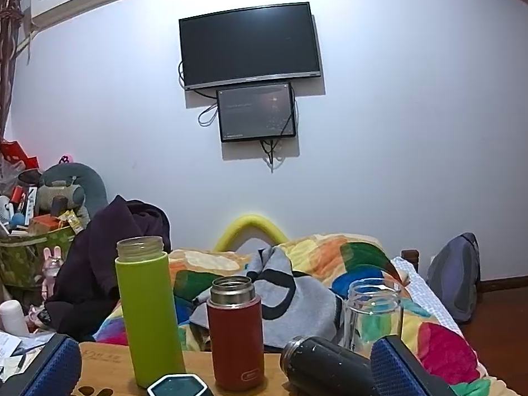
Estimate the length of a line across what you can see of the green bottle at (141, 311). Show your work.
Actual size ≈ 6.1 cm
Edges: (122, 315), (174, 307)
Size in pixels = sqrt((174 - 122)^2 + (315 - 307)^2) = 53 px
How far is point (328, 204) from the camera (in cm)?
180.3
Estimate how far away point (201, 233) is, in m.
2.00
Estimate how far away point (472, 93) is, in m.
1.45
